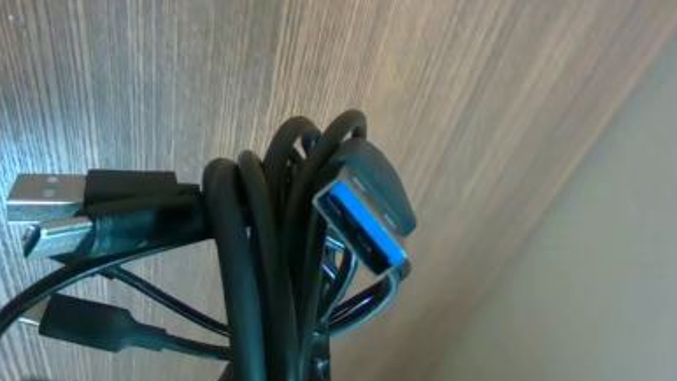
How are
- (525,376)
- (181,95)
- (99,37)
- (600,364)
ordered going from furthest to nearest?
(525,376)
(600,364)
(181,95)
(99,37)

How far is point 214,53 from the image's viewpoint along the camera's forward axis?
0.223 metres

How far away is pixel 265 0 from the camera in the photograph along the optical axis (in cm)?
22.0

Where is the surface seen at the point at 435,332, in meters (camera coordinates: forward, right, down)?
(0.720, 0.118, 0.176)

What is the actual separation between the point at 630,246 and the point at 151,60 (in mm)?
518

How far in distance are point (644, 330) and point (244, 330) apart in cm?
61.1

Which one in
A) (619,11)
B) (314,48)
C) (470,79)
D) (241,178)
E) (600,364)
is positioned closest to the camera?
(241,178)

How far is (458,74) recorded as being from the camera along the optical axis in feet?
1.116

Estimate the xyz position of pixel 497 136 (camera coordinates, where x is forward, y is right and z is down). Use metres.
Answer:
(0.428, 0.113, -0.039)

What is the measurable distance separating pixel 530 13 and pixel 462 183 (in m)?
0.149

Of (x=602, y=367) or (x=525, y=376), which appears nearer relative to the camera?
(x=602, y=367)

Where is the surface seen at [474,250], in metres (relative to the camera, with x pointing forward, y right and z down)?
(0.584, 0.133, 0.059)

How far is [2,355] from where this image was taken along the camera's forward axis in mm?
271

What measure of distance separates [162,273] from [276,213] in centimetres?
23.6

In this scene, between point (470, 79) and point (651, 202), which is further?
point (651, 202)

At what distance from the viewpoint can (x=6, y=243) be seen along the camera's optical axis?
224mm

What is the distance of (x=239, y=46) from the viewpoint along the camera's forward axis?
8.96 inches

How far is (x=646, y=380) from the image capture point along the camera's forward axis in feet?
1.974

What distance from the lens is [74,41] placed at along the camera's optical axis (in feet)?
0.601

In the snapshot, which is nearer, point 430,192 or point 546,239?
point 430,192

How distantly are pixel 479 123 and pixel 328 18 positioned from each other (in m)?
0.184

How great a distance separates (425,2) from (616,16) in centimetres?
19.8

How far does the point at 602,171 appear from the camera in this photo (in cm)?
57.7
